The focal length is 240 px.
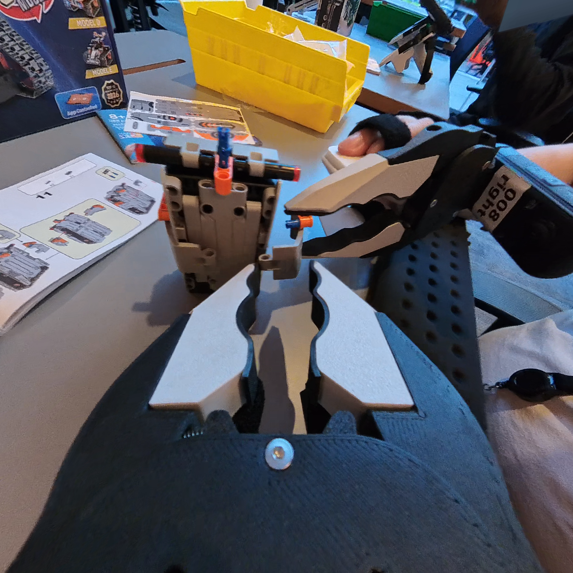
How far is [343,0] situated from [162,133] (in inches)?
38.10

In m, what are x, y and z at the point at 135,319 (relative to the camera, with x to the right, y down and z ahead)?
(-0.111, 0.024, 0.177)

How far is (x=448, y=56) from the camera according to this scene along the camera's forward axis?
1.344 metres

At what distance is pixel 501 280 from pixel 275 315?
47.6 centimetres

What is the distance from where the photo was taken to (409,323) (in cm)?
20.0

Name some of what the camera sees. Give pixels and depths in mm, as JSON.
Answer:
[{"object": "dark blue box", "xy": [55, 55], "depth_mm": 257}, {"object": "yellow bin", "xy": [272, 68], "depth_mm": 388}, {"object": "open instruction booklet", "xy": [62, 223], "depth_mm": 208}, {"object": "orange connector", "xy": [222, 180], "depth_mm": 107}, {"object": "grey brick model", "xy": [217, 223], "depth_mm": 133}, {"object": "grey table", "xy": [77, 356], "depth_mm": 155}]

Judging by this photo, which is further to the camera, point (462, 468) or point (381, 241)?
point (381, 241)

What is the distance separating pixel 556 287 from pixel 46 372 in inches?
91.15

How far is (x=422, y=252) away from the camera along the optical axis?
0.261 meters

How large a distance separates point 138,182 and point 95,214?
0.062 metres

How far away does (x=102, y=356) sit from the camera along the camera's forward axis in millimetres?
158

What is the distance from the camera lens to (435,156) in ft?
0.497

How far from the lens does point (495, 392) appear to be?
240mm

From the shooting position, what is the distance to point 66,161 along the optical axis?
0.259 metres

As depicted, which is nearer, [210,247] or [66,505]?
[66,505]

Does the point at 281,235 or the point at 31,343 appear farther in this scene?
the point at 281,235

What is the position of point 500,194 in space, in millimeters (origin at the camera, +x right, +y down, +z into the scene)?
(154, -66, 174)

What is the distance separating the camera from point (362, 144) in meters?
0.167
